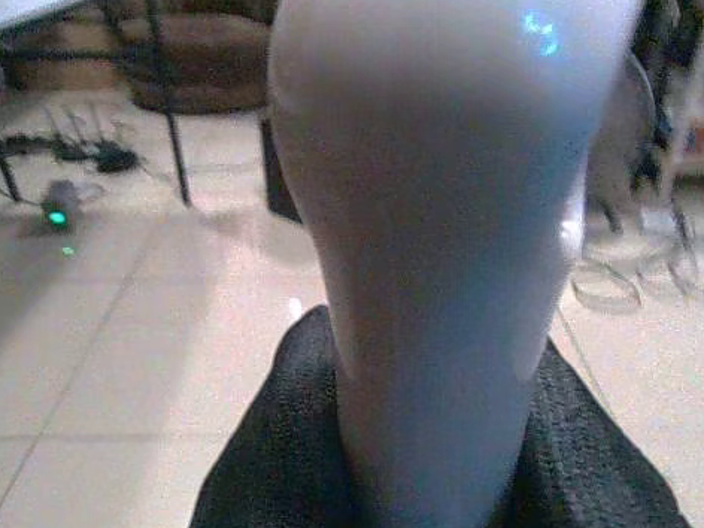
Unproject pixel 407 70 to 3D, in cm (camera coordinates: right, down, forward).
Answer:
(0.6, -2.0, 6.4)

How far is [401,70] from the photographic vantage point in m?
0.064

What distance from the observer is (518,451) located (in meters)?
0.064

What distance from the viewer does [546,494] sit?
63 mm

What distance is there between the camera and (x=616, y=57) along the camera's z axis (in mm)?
73

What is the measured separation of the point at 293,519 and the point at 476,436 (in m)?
0.019

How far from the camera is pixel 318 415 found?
0.064 meters

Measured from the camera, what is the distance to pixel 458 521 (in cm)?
6.3

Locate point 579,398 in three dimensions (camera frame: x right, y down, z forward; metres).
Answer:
(0.027, 0.016, 0.070)

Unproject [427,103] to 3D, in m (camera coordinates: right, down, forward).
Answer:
(0.008, -0.017, 0.064)

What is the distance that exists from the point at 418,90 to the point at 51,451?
111.1 centimetres

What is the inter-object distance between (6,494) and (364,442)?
1.077 meters

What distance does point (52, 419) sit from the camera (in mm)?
1057

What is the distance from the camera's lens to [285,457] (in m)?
0.062

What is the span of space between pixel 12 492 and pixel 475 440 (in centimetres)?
108.1

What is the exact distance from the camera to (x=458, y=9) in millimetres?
64
